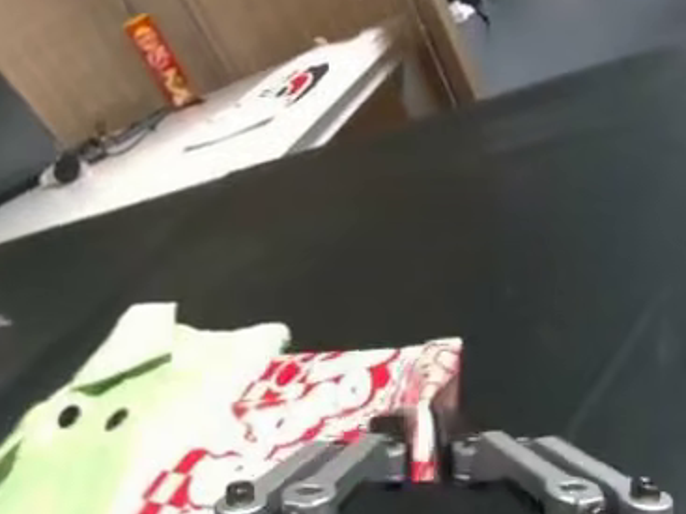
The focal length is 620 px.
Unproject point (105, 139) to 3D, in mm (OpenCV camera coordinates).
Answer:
(-569, -282, 1538)

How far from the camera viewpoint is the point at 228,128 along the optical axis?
3.111 ft

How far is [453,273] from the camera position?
1.151ft

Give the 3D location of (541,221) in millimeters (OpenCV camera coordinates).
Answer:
(115, -21, 350)

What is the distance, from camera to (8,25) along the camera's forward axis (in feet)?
6.15

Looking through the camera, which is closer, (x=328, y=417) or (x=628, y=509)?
(x=628, y=509)

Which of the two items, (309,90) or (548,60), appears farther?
(548,60)

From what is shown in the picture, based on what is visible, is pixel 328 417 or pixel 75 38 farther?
pixel 75 38

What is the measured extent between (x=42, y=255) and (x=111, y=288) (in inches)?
12.89

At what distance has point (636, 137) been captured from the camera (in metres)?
0.37

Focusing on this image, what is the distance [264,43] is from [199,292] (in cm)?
114.6

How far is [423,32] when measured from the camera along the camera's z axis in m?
1.16

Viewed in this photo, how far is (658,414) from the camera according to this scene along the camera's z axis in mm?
212

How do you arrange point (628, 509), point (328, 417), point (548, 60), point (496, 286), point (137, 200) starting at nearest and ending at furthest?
point (628, 509)
point (328, 417)
point (496, 286)
point (137, 200)
point (548, 60)

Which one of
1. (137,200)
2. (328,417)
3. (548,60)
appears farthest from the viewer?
(548,60)

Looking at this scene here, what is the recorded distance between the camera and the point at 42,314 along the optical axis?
0.66 meters

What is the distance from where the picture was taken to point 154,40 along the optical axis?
139.0 cm

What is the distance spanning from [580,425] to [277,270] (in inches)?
11.31

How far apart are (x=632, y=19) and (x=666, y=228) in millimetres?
3128

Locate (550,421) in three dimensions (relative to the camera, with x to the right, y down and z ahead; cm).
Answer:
(8.2, 6.5, 23.4)

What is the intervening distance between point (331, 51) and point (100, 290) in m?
0.61

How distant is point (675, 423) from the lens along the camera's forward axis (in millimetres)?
206

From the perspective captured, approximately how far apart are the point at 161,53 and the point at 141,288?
97.8 cm
